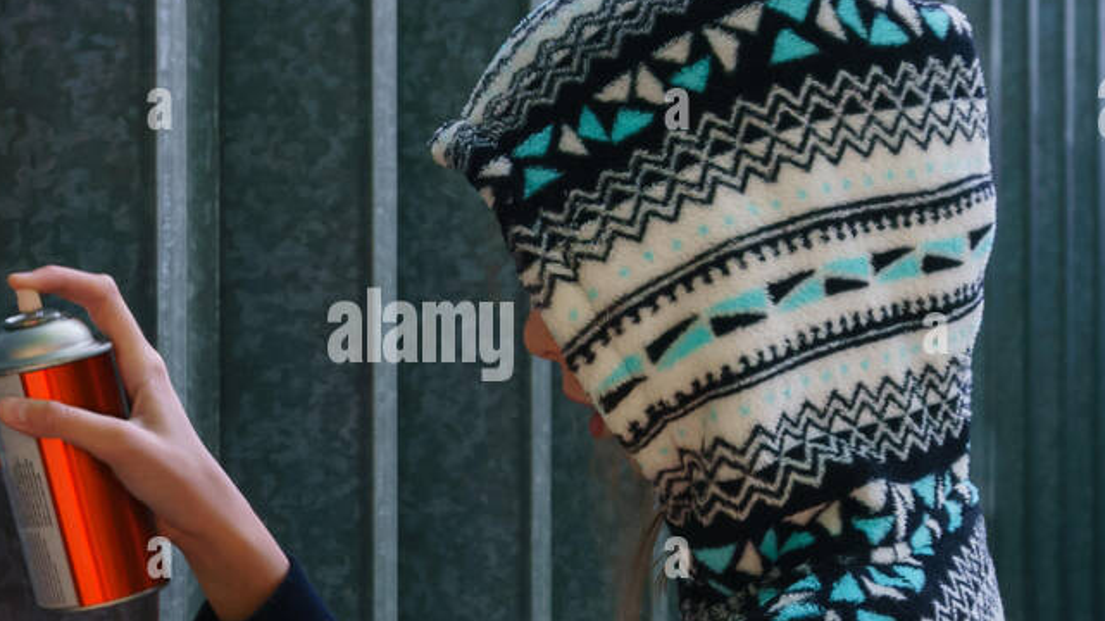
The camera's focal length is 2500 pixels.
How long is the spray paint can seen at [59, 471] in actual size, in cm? approximately 15.9 centimetres
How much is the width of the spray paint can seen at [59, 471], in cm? approximately 6.8 centimetres
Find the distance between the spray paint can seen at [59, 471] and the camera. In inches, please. approximately 48.2 inches
